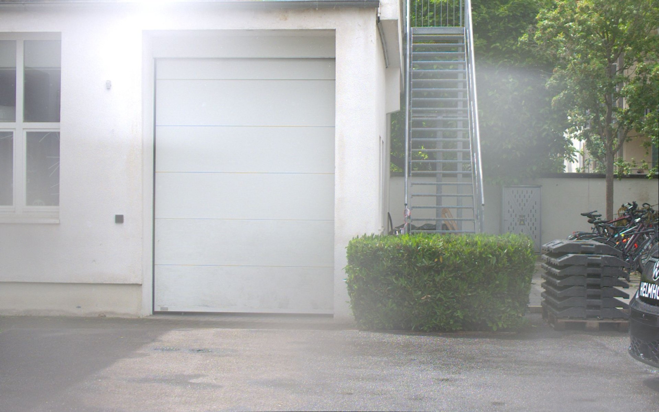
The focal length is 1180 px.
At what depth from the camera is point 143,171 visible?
14.9 meters

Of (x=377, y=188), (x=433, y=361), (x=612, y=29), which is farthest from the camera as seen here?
(x=612, y=29)

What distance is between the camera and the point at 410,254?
41.5ft

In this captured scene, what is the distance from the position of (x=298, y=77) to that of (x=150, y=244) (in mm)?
2914

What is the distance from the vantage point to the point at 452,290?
12578 millimetres

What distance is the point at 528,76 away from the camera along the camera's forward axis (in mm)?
25420

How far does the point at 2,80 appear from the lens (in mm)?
17496

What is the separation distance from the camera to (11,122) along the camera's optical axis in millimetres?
15392

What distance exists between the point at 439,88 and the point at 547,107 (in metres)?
2.39

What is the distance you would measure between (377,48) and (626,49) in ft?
29.3

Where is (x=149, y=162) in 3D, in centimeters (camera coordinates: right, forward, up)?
(-225, 1490, 49)

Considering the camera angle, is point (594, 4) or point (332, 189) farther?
point (594, 4)

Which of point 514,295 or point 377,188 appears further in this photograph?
point 377,188

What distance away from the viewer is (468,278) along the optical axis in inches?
498

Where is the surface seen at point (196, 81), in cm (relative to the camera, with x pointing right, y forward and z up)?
(-174, 1555, 159)

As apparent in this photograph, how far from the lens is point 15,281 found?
15032 millimetres

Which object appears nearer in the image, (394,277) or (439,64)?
(394,277)

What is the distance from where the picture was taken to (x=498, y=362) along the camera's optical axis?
35.0ft

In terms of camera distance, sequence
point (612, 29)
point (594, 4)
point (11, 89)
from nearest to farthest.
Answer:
1. point (11, 89)
2. point (612, 29)
3. point (594, 4)

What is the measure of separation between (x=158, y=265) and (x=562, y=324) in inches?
208

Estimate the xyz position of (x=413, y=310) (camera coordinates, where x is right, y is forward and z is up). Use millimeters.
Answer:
(924, 12617, -1154)

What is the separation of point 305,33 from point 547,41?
1188 centimetres

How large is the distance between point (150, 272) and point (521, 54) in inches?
520
